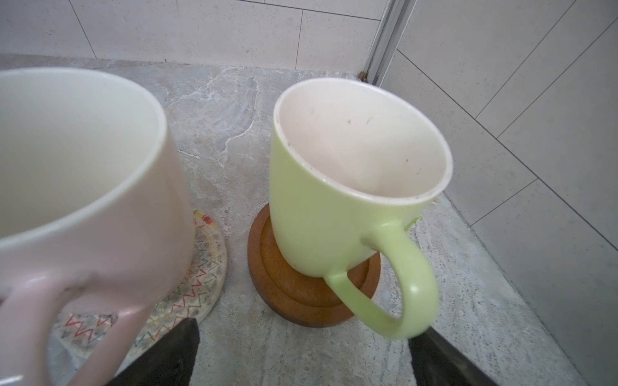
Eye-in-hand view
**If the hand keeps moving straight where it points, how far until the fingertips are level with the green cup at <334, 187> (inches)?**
about 0.3in

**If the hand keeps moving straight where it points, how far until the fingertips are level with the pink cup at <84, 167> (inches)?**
about 1.6in

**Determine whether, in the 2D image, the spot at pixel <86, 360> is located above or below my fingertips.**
below

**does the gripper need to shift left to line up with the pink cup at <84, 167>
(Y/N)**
Y

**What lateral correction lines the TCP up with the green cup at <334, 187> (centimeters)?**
1.1cm right

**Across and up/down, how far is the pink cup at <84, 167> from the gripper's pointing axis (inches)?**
4.3in left / 2.2in up

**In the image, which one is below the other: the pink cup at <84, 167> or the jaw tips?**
the jaw tips

